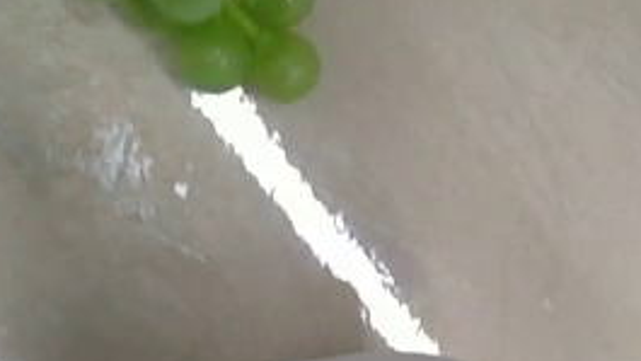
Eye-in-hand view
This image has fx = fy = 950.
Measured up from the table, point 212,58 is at 0.017 m.
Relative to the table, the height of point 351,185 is 0.000 m.
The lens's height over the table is 0.248 m.
